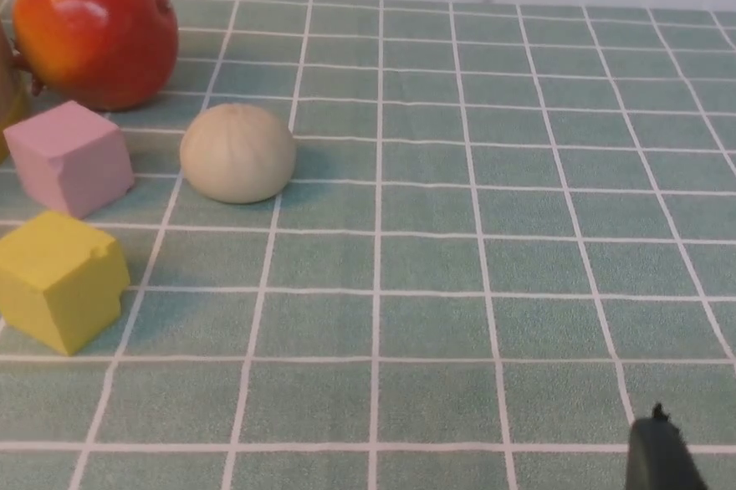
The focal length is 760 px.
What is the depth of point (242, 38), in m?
0.483
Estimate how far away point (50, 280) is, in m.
0.271
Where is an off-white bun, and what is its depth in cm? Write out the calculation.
Position in the image: (237, 146)
Endpoints: (180, 153), (295, 153)
Size in the image = 295 - 180 = 115 px
True size ~ 5.2 cm
Distance from the camera = focal length * true size / size in the image = 760 * 5.2 / 115 = 34.4 cm
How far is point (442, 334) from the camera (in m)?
0.312
